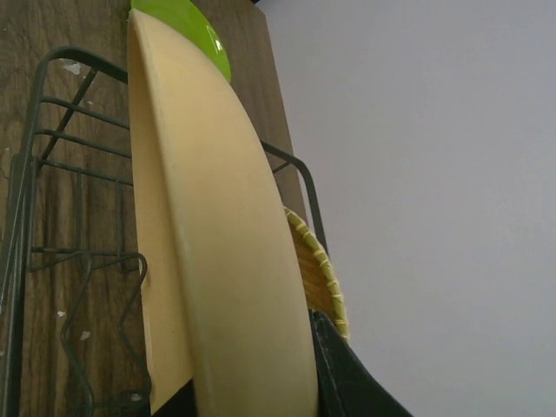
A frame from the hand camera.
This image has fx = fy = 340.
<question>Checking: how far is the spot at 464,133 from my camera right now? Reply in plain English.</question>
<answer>The camera depth at the spot at 464,133 is 44.6 centimeters.</answer>
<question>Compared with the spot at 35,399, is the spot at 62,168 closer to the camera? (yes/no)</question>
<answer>No.</answer>
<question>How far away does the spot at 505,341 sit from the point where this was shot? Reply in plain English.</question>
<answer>The spot at 505,341 lies at roughly 39.2 centimeters from the camera.</answer>
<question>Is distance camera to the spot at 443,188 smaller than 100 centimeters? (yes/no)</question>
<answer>Yes.</answer>
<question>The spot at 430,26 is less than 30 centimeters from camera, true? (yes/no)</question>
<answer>No.</answer>
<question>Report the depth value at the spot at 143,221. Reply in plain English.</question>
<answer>The distance from the camera to the spot at 143,221 is 20.7 centimeters.</answer>
